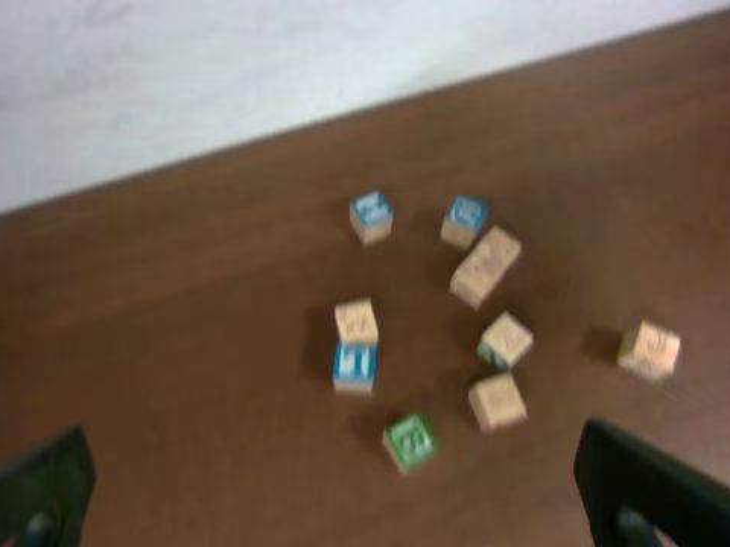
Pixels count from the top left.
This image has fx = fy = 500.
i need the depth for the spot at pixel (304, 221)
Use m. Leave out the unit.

0.484

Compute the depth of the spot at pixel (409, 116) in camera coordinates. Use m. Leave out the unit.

0.549

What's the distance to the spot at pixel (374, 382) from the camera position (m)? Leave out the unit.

0.414

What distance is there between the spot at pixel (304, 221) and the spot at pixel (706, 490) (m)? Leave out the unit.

0.435

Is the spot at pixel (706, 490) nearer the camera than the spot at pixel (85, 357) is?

Yes.

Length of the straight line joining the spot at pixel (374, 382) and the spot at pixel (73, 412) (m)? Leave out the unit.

0.253

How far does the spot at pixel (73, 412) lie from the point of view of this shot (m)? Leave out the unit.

0.397

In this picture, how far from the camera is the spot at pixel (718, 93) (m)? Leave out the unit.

0.571

